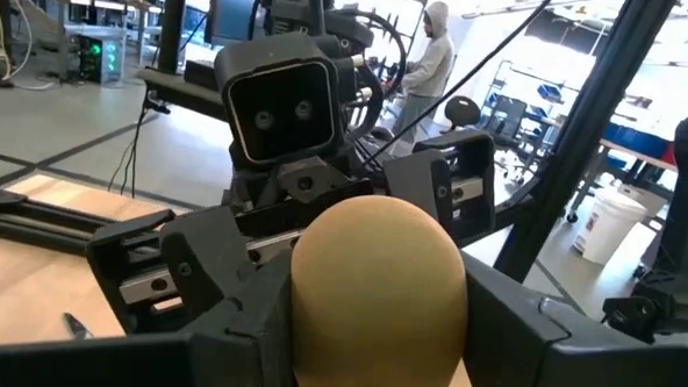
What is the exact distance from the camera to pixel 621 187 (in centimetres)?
363.4

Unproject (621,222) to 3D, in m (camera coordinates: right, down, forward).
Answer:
(2.350, 0.247, 3.192)

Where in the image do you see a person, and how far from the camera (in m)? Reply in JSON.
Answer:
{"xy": [431, 55], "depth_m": 3.399}

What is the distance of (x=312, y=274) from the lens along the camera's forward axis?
0.270ft

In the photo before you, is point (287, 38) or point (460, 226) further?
point (460, 226)

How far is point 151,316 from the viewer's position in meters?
0.157

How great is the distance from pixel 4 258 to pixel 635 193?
443.6cm

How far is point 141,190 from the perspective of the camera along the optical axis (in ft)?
7.835

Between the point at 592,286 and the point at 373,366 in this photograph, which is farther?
the point at 592,286

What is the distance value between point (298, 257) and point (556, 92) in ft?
17.448

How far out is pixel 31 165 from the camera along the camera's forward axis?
2281mm

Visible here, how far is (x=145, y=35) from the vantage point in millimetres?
4958

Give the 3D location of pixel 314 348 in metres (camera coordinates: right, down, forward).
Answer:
(-0.006, 0.034, 0.081)

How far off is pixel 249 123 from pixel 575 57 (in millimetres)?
5379

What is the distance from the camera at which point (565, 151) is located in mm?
454

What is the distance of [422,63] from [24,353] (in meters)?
3.678

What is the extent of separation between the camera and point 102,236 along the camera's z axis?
14.3 cm

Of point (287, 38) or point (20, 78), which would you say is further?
point (20, 78)
